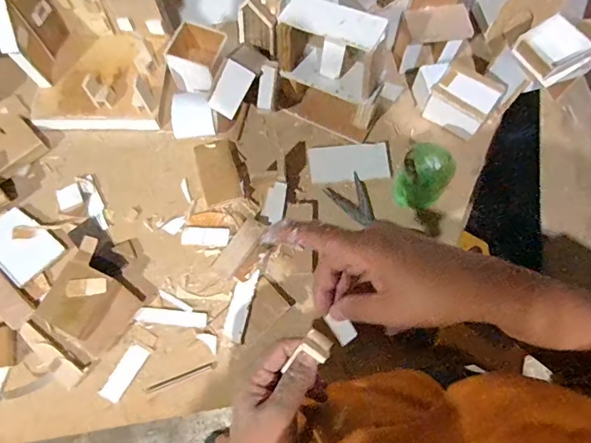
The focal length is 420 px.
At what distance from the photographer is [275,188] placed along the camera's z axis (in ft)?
1.738

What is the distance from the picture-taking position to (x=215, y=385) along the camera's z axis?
455mm

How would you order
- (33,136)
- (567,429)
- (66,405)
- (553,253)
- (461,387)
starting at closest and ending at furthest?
(567,429) → (461,387) → (66,405) → (553,253) → (33,136)

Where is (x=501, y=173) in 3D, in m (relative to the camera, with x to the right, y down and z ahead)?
(0.257, -0.059, 0.541)

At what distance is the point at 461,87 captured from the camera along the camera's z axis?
535 mm

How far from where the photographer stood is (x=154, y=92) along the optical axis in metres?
0.572

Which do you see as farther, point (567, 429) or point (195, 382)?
point (195, 382)

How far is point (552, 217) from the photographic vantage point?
529 millimetres

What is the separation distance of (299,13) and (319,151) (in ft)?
0.544

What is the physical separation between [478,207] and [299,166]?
8.95 inches

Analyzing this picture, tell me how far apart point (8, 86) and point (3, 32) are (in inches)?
4.88

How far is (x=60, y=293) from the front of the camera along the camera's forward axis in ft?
1.524

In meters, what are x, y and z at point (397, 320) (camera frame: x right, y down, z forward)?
(0.070, 0.069, 0.293)

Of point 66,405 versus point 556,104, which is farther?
point 556,104

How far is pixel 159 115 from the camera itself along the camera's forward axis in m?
0.570

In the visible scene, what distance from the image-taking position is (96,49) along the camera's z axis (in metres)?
0.598

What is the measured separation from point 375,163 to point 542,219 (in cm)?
21.3

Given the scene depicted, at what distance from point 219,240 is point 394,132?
0.889 feet

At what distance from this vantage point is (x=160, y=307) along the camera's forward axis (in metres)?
0.488

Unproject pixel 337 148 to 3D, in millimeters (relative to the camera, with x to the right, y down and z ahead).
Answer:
(54, -94, 559)

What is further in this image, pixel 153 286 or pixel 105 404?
pixel 153 286

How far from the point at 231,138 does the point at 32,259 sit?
0.948 ft

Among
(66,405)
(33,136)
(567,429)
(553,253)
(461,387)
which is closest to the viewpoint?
(567,429)
